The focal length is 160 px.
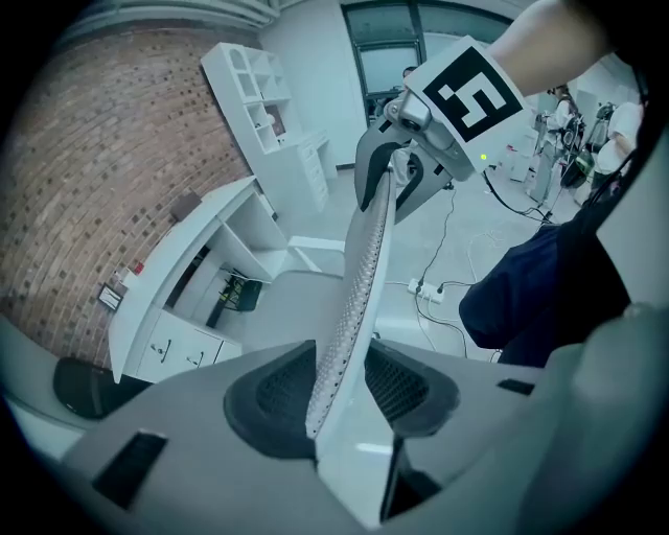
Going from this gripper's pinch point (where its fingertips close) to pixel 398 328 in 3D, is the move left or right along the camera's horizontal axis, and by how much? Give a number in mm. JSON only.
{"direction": "right", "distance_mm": 337}

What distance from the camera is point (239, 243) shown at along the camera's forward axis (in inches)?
32.49

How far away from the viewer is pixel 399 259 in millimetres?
1077

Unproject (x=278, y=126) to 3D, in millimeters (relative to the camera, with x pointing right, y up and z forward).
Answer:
(-764, 1804, 1616)

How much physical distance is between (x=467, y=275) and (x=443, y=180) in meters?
1.09

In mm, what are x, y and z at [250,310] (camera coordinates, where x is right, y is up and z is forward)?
(-667, -364, 1103)

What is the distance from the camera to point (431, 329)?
75.8cm

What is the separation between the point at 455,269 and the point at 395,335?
2.040ft

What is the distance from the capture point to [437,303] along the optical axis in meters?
0.83

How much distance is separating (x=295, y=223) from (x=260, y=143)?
0.86 metres

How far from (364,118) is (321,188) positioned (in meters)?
1.18

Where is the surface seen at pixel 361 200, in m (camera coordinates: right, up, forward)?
(0.030, 0.080, 0.187)

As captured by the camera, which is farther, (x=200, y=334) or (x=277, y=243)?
(x=277, y=243)

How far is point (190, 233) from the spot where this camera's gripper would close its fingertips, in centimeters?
84.3

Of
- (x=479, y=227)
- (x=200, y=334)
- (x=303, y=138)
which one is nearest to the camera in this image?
(x=200, y=334)

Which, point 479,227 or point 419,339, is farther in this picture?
point 479,227

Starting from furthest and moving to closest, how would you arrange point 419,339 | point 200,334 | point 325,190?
point 325,190
point 419,339
point 200,334

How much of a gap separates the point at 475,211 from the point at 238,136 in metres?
2.34

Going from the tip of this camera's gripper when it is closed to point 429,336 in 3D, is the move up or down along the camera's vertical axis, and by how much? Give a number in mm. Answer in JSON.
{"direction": "down", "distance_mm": 344}

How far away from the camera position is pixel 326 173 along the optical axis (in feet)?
7.17

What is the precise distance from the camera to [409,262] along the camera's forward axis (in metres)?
1.04

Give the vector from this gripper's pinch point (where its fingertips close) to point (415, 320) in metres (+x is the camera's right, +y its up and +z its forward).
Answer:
(0.438, -0.267, 0.702)

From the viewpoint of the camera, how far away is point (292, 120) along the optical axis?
1632mm

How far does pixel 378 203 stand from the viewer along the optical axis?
0.497 feet

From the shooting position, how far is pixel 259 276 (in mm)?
1138

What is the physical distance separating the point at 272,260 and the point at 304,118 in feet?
6.51

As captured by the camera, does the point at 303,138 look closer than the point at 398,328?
No
